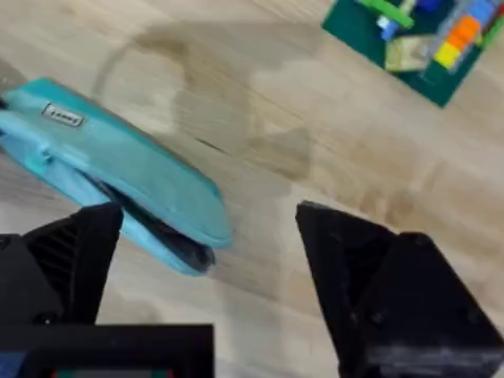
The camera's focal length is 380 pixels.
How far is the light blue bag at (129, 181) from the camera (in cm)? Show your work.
Actual span ≈ 21.9 cm
Edge pixels: (3, 96), (225, 246)
Span in the image = √((225 - 3)² + (246 - 96)²) = 268 px
Depth = focal length × actual span / span in the image = 380 × 21.9 / 268 = 31.1 cm
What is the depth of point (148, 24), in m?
0.348
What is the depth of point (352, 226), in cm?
15.4
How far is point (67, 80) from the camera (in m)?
0.353
